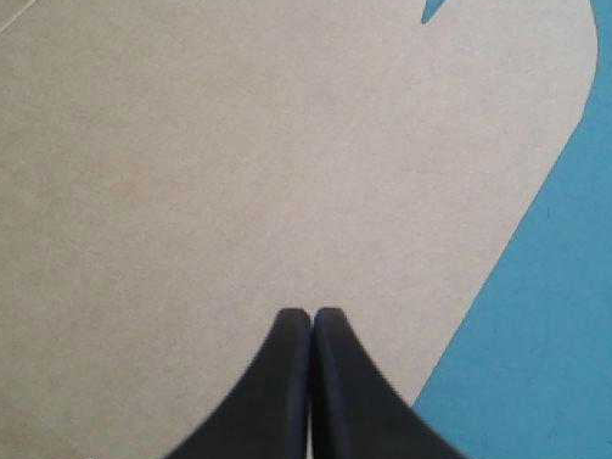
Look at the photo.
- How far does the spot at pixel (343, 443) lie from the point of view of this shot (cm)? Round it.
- It's roughly 8 cm from the lens.
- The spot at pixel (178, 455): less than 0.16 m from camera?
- Yes
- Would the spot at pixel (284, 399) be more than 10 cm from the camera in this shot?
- No
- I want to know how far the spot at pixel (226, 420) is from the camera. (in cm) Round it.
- Roughly 8 cm.
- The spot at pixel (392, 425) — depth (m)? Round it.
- It's 0.08 m away.
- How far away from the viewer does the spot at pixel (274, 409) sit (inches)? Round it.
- Around 3 in.
